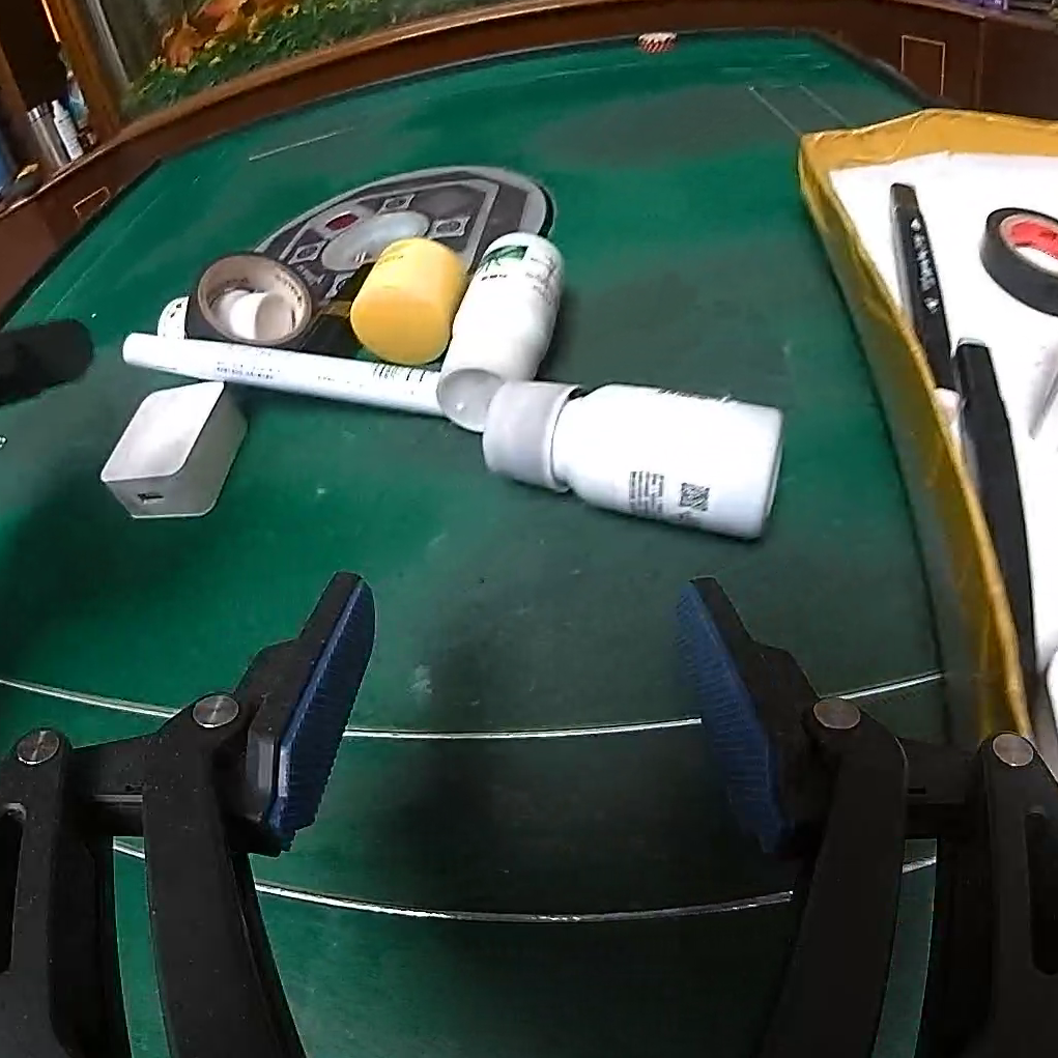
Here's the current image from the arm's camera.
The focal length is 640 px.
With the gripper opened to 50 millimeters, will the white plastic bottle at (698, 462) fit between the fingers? yes
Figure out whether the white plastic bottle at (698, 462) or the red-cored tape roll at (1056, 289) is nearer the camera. white plastic bottle
